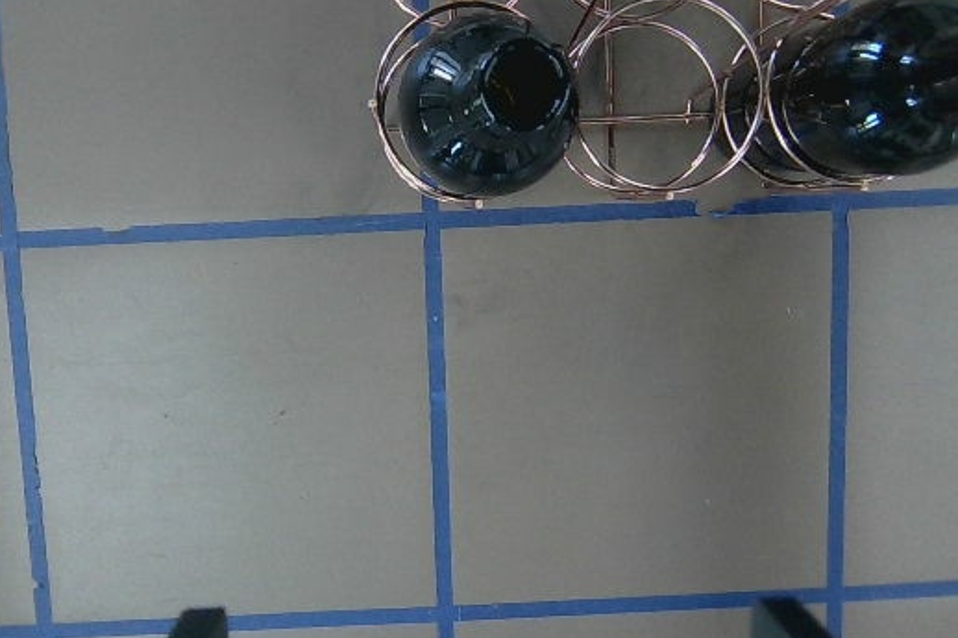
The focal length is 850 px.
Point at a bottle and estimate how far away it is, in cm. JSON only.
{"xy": [487, 89], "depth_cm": 23.6}
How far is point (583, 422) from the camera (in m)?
0.509
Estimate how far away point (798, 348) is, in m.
0.504
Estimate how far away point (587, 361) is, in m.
0.505
